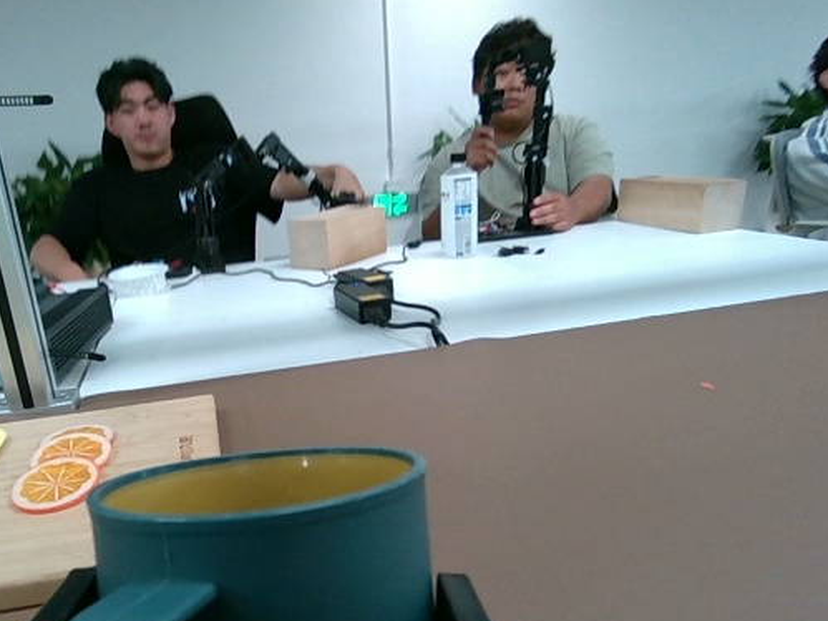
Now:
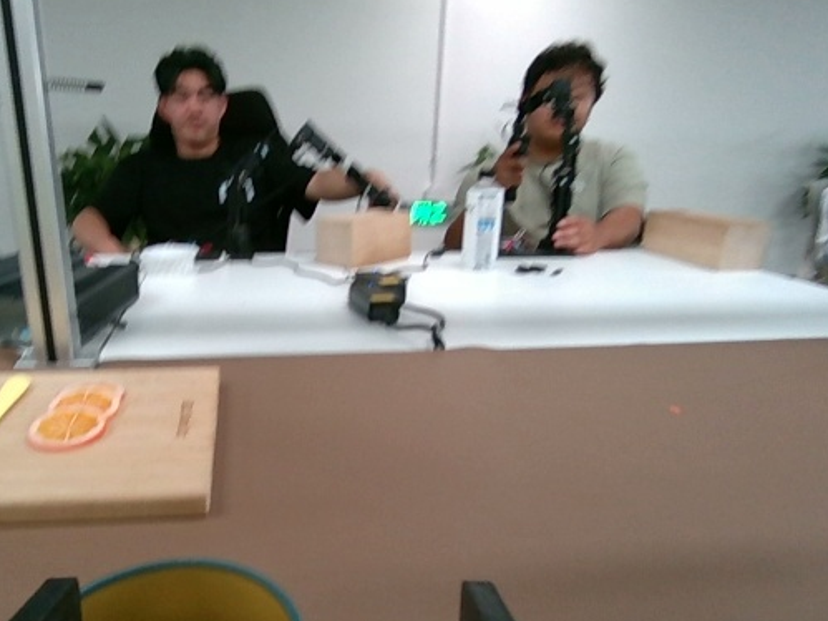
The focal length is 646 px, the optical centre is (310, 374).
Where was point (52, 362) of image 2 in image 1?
[28, 408]
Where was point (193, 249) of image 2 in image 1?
[162, 267]
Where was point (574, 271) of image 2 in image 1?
[558, 248]
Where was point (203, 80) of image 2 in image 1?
[147, 91]
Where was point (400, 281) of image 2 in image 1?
[386, 276]
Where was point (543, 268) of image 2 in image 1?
[525, 248]
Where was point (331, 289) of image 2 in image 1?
[313, 293]
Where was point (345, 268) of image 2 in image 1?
[323, 269]
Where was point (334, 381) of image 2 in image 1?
[338, 393]
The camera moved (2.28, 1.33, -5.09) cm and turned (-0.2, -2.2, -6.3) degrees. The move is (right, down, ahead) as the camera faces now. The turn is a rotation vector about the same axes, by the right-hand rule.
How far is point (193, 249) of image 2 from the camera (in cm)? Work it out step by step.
In image 1: (162, 267)
Lens distortion: small
Corrected for the turn = (162, 267) rotated by (0.2, 2.2, 6.3) degrees = (200, 251)
Disparity in x = 200 - 193 = 7 px, too small to triangulate
Depth by eye ≈ 121.8 cm
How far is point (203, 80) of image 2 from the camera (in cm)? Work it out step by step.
In image 1: (147, 91)
Lens distortion: small
Corrected for the turn = (147, 91) rotated by (0.2, 2.2, 6.3) degrees = (205, 76)
Disparity in y = 76 - 80 = -4 px, too small to triangulate
Depth by eye ≈ 184.9 cm
